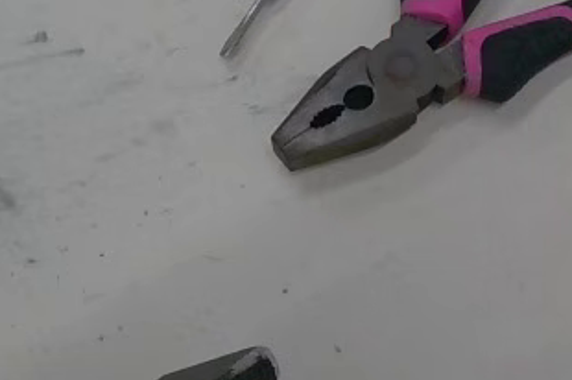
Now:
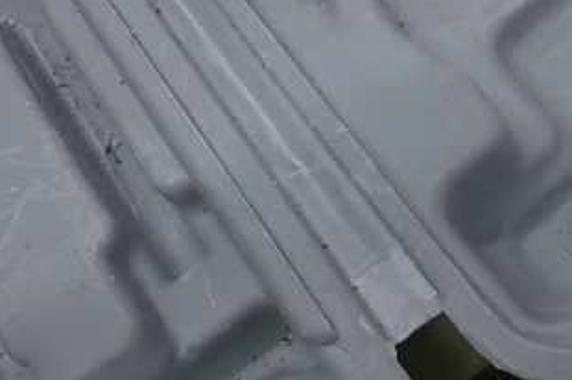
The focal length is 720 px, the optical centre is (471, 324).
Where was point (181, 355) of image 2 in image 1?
out of view
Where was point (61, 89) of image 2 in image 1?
out of view
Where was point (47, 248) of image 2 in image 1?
out of view
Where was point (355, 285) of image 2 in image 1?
out of view
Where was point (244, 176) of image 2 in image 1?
out of view
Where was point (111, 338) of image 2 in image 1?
out of view
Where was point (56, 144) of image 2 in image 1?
out of view
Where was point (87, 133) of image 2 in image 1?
out of view
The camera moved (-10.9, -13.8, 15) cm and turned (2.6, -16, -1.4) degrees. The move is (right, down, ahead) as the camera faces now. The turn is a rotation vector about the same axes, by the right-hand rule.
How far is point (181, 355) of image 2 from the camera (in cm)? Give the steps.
Same point in image 1: out of view, so can't triangulate
Depth by eye ≈ 9.7 cm
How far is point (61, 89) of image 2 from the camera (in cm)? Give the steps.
Same point in image 1: out of view, so can't triangulate
Depth by eye ≈ 11.0 cm
